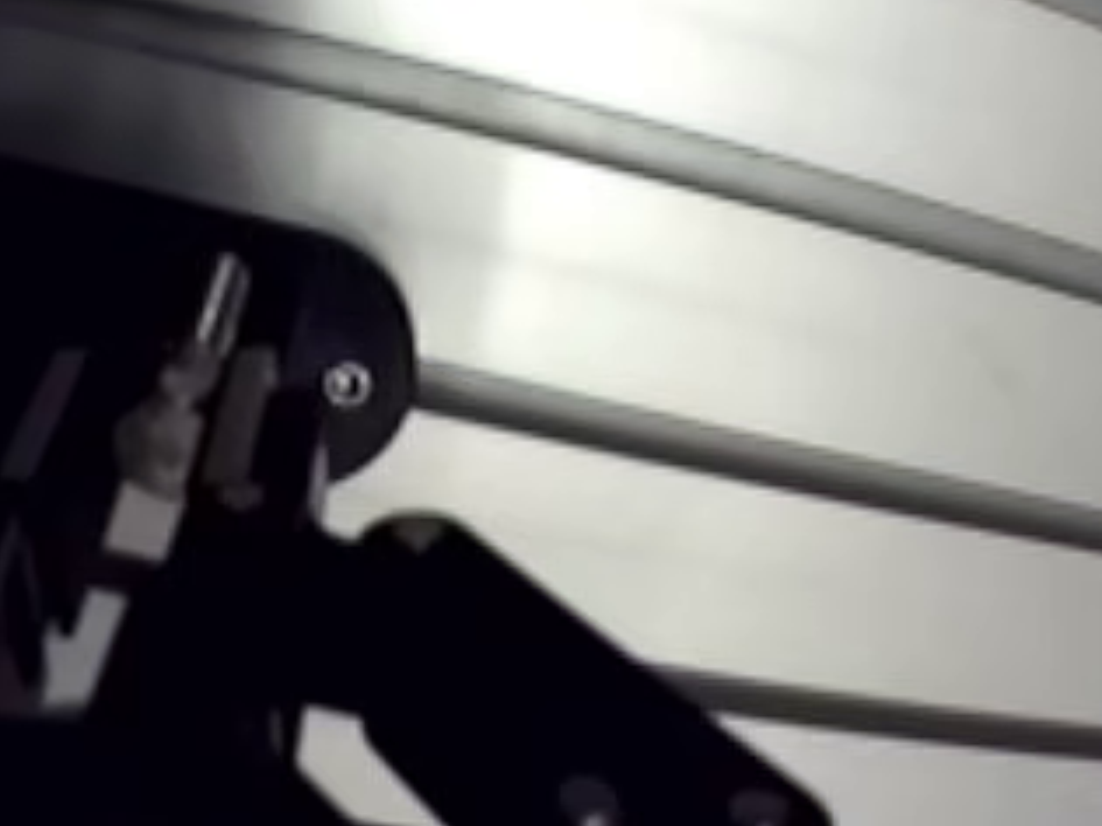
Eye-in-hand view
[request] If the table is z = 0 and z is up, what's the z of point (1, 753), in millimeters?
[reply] It's 139 millimetres up.
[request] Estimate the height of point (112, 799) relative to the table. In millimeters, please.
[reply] It's 146 millimetres up.
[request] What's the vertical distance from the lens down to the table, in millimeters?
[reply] The camera is at 223 millimetres.
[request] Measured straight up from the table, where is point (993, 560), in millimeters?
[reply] It's 0 millimetres up.
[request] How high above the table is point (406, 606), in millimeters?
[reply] It's 111 millimetres up.
